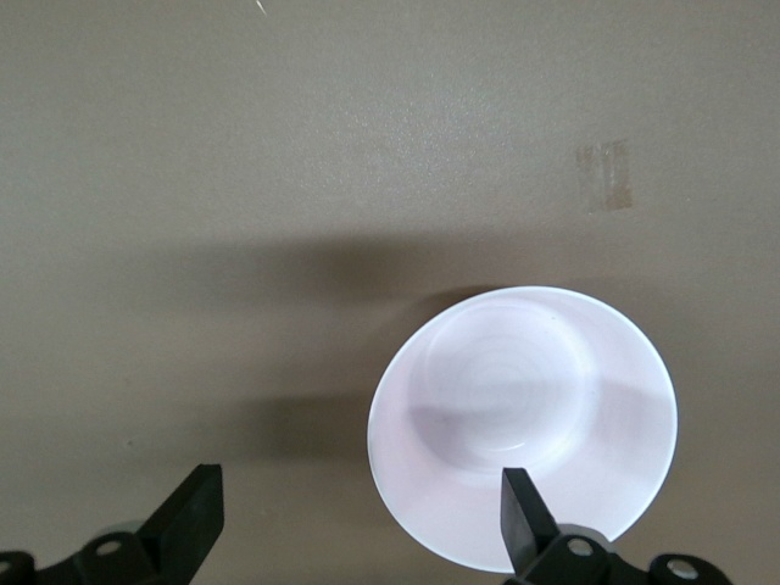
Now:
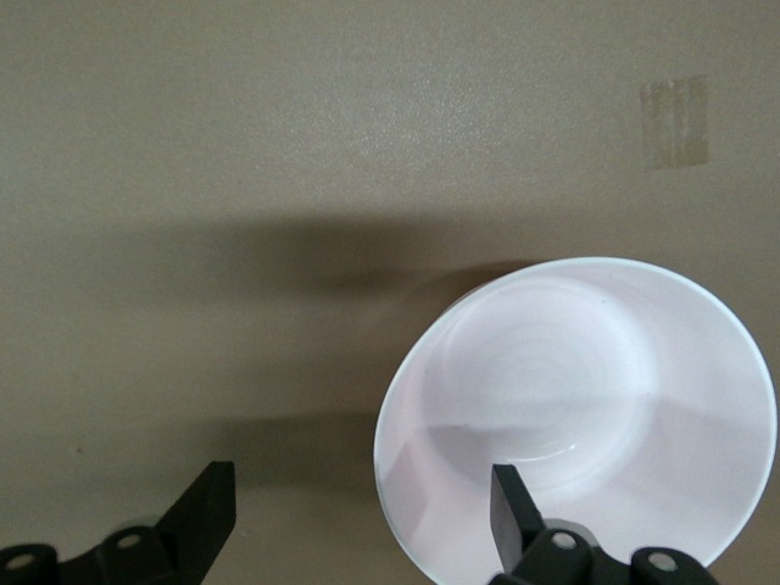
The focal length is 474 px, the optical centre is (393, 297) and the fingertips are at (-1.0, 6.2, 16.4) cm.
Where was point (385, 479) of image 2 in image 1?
[376, 457]
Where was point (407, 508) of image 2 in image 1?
[396, 483]
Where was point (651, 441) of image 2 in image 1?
[595, 431]
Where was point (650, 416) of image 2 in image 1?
[594, 409]
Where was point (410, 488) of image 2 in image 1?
[398, 468]
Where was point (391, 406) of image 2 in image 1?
[381, 400]
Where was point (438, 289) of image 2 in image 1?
[420, 307]
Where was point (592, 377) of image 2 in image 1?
[546, 379]
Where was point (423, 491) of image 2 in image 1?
[409, 471]
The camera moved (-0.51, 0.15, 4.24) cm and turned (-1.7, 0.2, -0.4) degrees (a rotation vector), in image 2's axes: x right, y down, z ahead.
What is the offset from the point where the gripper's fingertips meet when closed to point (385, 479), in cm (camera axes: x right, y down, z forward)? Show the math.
In image 1: (376, 457)
Lens distortion: small
Corrected for the turn = (376, 457) rotated by (1.7, -0.2, 0.4) degrees = (373, 441)
Parallax in y = 441 - 479 = -38 px
Pixels from centre = 441 - 297 = 144 px
Depth = (focal length * move down - pixels from centre * move ahead) / parallax = (474 * 0.15 - 144 * 4.24) / (-38) = (71.1 - 610.56) / (-38) = -539.46 / (-38) = 14.2 cm
Right of the camera = (x - centre x) * depth / focal length = (385 - 393) * 14.2 / 474 = -0.2 cm
Down from the camera = (y - centre y) * depth / focal length = (479 - 297) * 14.2 / 474 = 5.5 cm
Offset = (right, down, depth) - fingertips = (-0.2, 5.5, 14.2) - (-1.0, 6.2, 16.4) = (0.8, -0.7, -2.2) cm
Between the fingers? yes
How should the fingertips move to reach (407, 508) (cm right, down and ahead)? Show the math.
In image 1: (396, 483)
Lens distortion: small
Corrected for the turn = (396, 483) rotated by (1.7, -0.2, 0.4) degrees = (393, 467)
Parallax in y = 467 - 508 = -41 px
Pixels from centre = 467 - 297 = 170 px
Depth = (focal length * move down - pixels from centre * move ahead) / parallax = (474 * 0.15 - 170 * 4.24) / (-41) = (71.1 - 720.8) / (-41) = -649.7 / (-41) = 15.8 cm
Right of the camera = (x - centre x) * depth / focal length = (407 - 393) * 15.8 / 474 = 0.5 cm
Down from the camera = (y - centre y) * depth / focal length = (508 - 297) * 15.8 / 474 = 7.0 cm
Offset = (right, down, depth) - fingertips = (0.5, 7.0, 15.8) - (-1.0, 6.2, 16.4) = (1.5, 0.8, -0.6) cm
Between the fingers? yes
